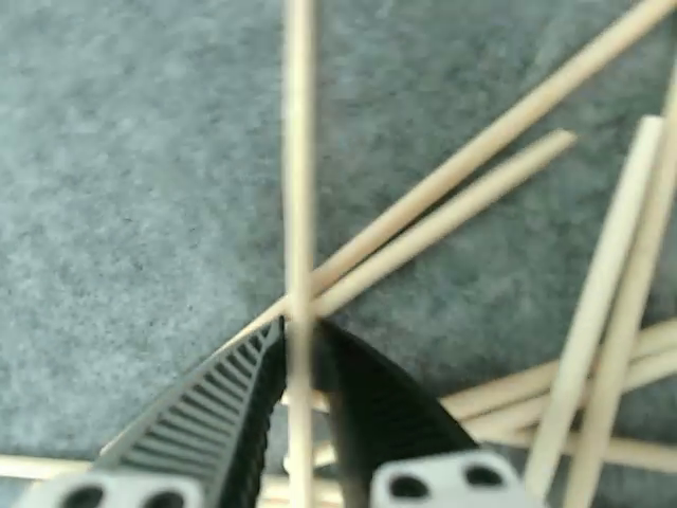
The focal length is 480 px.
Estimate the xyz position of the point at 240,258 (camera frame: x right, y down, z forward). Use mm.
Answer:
(-26, 2, 143)

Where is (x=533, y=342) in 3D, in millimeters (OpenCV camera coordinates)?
(58, 26, 137)

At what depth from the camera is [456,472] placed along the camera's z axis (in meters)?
0.074

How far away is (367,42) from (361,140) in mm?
26

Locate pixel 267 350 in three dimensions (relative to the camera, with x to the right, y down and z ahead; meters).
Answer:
(-0.015, 0.023, 0.113)

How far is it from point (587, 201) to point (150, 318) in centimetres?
12.9

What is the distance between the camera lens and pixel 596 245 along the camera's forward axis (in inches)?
5.19

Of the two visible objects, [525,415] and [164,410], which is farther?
[525,415]

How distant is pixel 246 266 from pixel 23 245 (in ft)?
0.222

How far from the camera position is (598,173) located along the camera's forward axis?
0.423 feet

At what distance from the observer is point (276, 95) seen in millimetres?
136

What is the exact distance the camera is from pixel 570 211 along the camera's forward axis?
131 mm

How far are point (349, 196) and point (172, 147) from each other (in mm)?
53

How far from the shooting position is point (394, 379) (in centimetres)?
10.4

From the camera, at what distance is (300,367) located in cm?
12.9

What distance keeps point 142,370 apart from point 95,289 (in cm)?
2.9

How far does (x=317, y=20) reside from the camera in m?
0.132

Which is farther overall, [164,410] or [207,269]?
[207,269]

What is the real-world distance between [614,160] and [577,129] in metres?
0.013

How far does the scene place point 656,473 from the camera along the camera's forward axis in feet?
0.434
